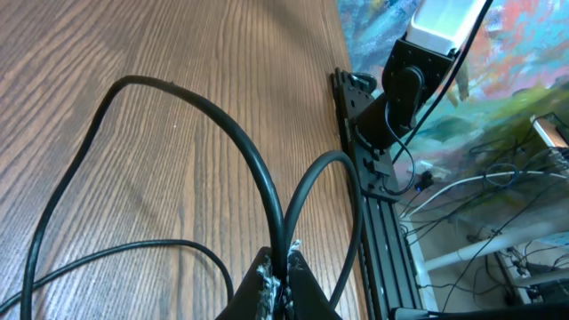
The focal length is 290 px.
point column 199, row 284 camera distance ... 24 cm.
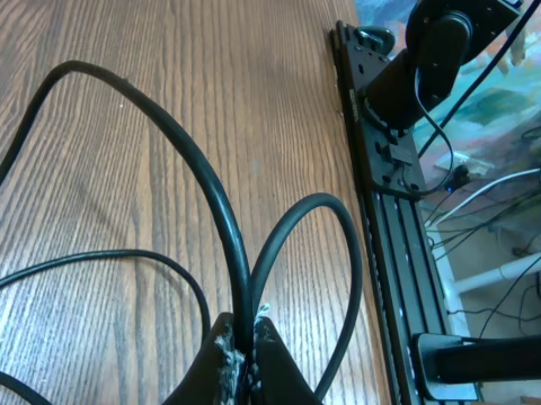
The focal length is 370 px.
point column 413, row 246 camera distance ... 34 cm.
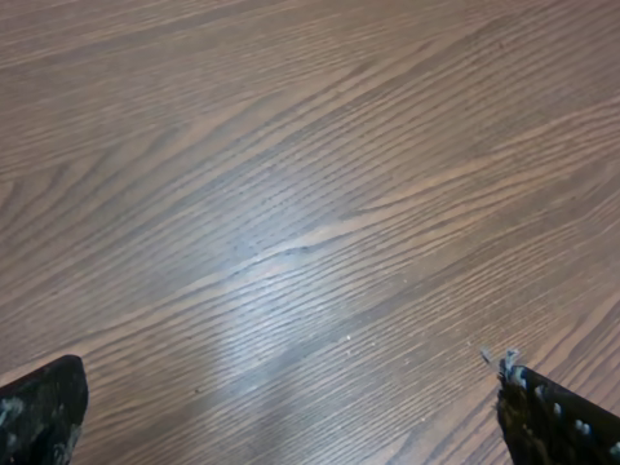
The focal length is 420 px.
point column 97, row 379 camera distance ... 27 cm.
